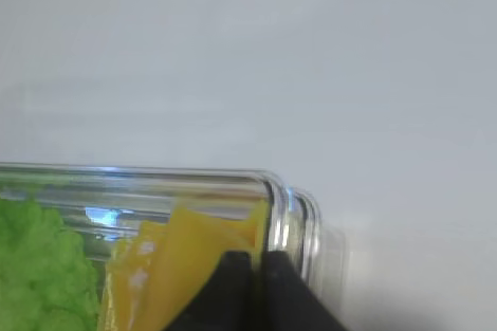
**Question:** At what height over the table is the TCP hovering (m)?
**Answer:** 0.075

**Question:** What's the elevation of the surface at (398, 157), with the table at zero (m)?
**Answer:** 0.000

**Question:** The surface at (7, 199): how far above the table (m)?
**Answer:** 0.036

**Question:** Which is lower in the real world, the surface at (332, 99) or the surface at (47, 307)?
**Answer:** surface at (332, 99)

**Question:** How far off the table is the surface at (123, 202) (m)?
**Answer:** 0.028

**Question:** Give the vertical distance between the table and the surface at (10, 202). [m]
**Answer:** 0.036

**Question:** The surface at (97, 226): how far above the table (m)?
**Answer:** 0.029

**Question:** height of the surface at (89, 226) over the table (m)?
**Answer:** 0.030

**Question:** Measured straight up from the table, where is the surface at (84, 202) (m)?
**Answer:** 0.030

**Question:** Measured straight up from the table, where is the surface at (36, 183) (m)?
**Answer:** 0.036

